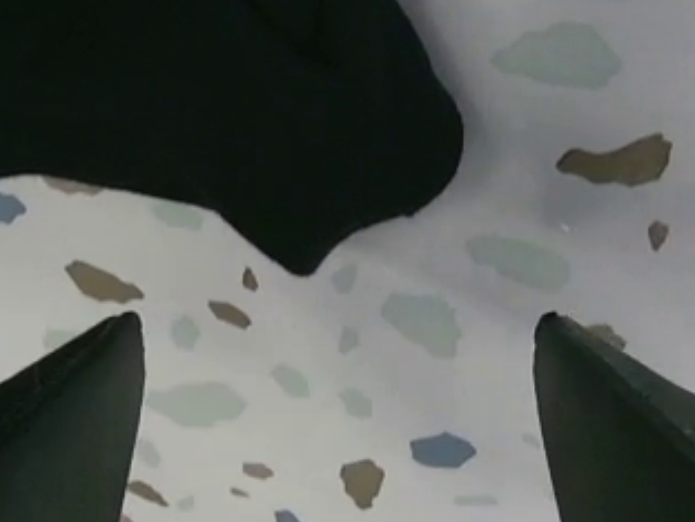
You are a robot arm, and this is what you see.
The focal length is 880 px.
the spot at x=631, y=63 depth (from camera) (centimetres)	14
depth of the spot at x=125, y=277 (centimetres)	20
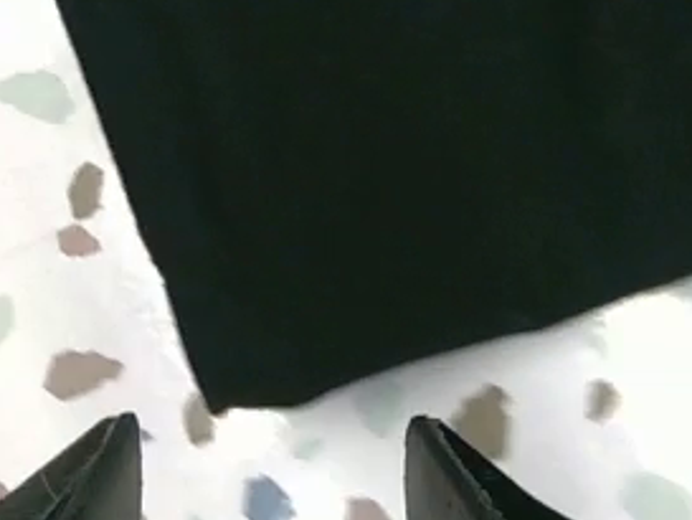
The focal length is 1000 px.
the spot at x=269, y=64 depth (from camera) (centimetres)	23
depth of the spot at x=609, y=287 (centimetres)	23
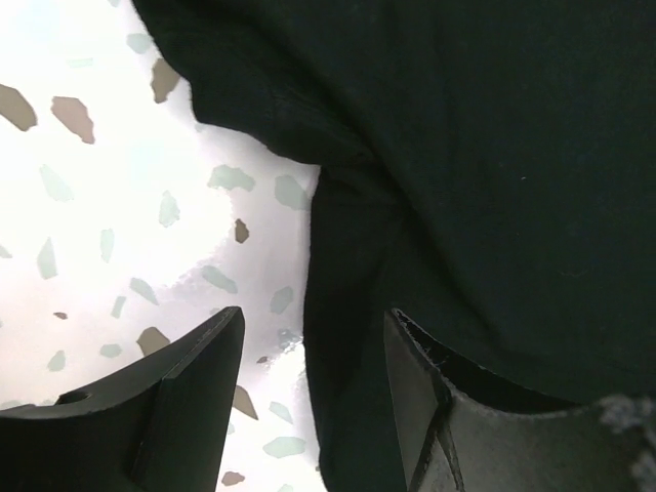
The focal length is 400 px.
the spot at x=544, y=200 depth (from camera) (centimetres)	18
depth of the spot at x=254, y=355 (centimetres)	19
